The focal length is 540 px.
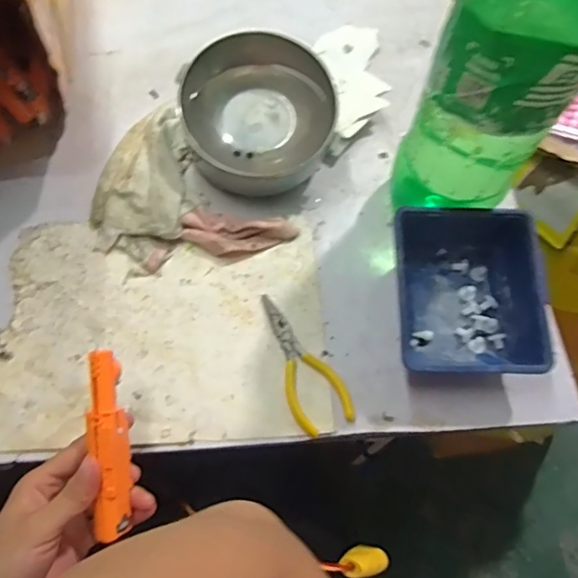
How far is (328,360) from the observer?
1.512 ft

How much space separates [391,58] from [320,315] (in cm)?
32.6

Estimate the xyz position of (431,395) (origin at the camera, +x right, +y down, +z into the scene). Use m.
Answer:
(0.121, 0.091, 0.458)

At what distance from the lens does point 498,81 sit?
34.8 centimetres

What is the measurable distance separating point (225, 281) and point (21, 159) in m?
0.234

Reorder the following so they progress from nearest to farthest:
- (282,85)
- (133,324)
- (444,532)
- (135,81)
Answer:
(133,324)
(282,85)
(135,81)
(444,532)

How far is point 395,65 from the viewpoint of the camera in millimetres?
612

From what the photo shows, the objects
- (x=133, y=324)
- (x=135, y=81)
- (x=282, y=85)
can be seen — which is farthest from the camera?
(x=135, y=81)

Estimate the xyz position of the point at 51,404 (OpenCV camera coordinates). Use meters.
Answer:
(-0.191, 0.093, 0.421)

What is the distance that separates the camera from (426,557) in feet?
3.262

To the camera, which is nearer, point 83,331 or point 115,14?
point 83,331

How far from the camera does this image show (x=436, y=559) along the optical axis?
99.6cm

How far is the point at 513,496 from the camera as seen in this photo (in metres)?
1.056

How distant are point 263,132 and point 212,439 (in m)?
0.288

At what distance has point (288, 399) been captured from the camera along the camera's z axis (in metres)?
0.437

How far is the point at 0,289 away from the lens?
0.456 meters

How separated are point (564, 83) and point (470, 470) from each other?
885mm

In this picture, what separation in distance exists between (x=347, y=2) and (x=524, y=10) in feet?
1.272

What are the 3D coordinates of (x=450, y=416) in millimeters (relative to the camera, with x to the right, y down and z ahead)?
(135, 107, 452)

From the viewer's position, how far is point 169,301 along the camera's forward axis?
0.472 metres

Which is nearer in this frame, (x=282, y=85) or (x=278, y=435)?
(x=278, y=435)

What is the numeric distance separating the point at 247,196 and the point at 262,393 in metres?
0.196

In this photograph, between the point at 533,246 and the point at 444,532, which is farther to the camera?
the point at 444,532
